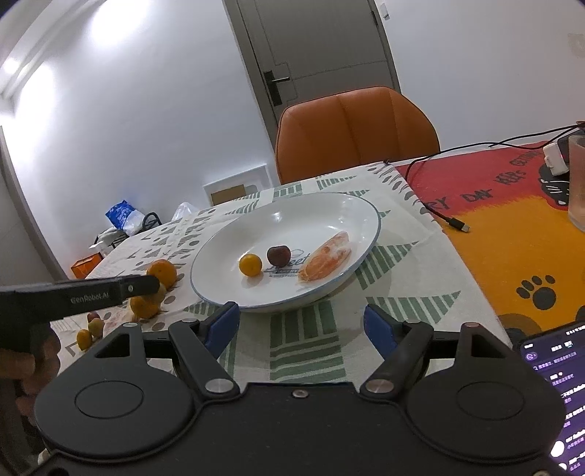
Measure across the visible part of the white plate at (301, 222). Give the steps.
Physical size ≈ 18.8 cm
Opposite edges: (195, 291), (379, 216)
Size in the image = √((379 - 195)² + (291 - 216)²) = 199 px
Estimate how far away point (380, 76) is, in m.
1.406
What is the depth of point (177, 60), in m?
1.334
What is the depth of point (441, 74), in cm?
91.2
